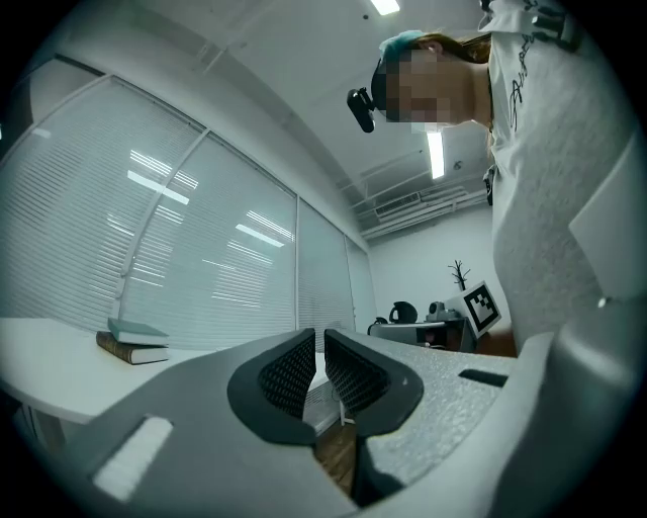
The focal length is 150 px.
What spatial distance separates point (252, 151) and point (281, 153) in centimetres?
50.6

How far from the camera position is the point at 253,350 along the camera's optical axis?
0.229 ft

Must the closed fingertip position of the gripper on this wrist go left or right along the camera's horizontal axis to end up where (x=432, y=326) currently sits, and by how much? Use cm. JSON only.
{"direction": "right", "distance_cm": 12.3}

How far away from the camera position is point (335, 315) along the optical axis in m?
1.604

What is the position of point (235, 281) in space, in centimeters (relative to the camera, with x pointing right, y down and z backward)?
(-53.6, 18.2, -86.4)

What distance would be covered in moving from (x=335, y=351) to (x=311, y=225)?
173.3 centimetres

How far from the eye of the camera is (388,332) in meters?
0.167

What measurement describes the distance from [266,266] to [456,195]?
11.601 ft

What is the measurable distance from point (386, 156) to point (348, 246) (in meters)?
1.727

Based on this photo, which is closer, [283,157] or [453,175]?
[283,157]

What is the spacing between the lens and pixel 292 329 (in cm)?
109.6

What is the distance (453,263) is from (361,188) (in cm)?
235.0

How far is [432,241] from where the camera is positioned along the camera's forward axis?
9.281 feet

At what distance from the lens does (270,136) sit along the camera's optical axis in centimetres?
156.6

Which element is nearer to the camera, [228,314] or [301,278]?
[228,314]

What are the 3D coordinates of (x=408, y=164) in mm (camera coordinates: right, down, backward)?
(1614, -1636, -2408)

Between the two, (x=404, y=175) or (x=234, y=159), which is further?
(x=404, y=175)

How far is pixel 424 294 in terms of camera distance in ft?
8.472

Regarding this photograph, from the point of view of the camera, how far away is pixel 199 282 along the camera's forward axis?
0.684 m

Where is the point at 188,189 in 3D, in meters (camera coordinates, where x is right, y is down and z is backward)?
(-0.819, -0.384, -0.727)

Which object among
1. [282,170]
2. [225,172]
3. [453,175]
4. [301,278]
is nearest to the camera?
[225,172]

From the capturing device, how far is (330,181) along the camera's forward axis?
2726 millimetres

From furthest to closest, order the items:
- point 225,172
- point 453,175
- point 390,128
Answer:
point 453,175 → point 390,128 → point 225,172

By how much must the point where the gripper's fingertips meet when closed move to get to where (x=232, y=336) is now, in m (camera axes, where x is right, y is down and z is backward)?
(-0.518, 0.425, -0.624)

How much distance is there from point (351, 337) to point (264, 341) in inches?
2.10

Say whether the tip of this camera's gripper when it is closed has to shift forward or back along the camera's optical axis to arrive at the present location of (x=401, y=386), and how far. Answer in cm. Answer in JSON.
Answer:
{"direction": "back", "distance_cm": 6.1}

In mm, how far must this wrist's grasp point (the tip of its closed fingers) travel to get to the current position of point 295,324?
1153
